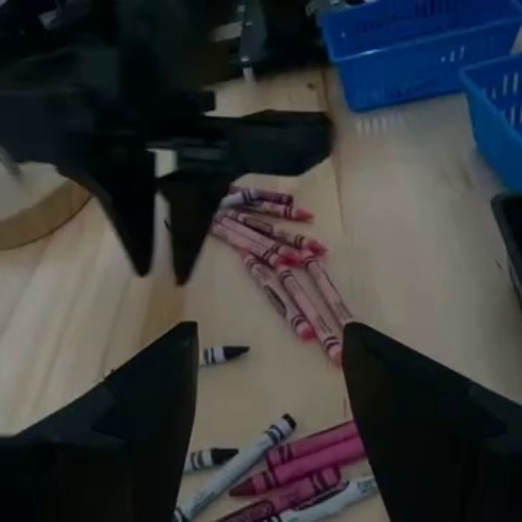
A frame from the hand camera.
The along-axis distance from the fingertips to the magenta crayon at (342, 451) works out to 8cm.
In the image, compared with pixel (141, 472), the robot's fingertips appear higher.
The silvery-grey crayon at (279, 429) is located 14cm from the end effector's fingertips.
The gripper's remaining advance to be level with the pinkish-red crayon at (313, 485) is 7cm.
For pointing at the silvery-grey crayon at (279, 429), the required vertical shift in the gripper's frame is down.
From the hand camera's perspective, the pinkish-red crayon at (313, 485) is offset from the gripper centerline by 11cm down.
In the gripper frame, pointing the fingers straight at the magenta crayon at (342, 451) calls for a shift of 4cm to the right and 10cm down.
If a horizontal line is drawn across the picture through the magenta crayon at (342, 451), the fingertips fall above it.
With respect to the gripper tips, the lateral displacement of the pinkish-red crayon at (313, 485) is 3cm to the right.
